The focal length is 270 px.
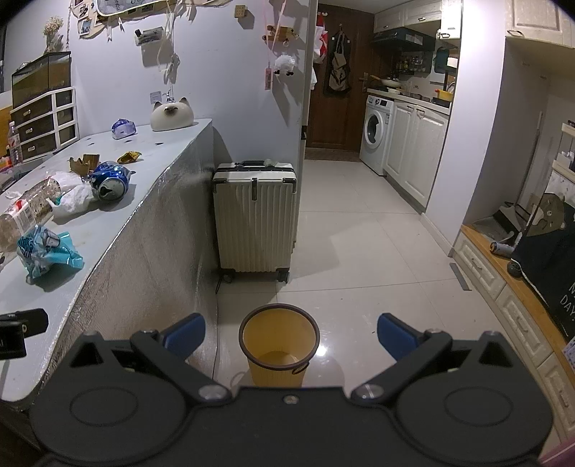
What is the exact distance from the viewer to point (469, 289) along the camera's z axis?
1.356 metres

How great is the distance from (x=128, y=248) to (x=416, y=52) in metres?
3.306

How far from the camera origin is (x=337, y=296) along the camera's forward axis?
1294 mm

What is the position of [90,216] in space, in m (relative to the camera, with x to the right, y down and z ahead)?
(-0.343, -0.057, 0.353)

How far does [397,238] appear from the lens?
1745mm

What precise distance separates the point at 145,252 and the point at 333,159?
2.900m

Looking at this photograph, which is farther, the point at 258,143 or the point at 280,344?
the point at 258,143

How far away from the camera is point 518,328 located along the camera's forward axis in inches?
38.89

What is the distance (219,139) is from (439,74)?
93.39 inches

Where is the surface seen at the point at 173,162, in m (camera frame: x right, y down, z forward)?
(-0.285, -0.205, 0.561)

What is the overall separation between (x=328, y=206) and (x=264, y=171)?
103.4 cm

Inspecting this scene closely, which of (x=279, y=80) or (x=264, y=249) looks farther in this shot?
(x=264, y=249)

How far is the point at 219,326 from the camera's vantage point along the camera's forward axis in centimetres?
109.9

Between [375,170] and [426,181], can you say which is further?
[375,170]

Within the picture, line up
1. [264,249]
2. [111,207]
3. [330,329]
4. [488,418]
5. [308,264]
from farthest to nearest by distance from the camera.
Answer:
1. [308,264]
2. [264,249]
3. [330,329]
4. [111,207]
5. [488,418]

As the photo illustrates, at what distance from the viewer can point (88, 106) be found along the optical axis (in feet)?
2.873

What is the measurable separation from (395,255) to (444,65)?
2.053 m

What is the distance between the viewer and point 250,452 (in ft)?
0.126

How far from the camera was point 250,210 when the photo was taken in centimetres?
110.0

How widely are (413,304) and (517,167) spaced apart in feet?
3.855

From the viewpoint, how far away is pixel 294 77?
98.4cm

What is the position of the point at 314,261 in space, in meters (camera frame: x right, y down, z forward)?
(0.112, 0.064, 1.498)

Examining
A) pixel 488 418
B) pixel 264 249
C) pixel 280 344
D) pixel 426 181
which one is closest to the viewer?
pixel 488 418
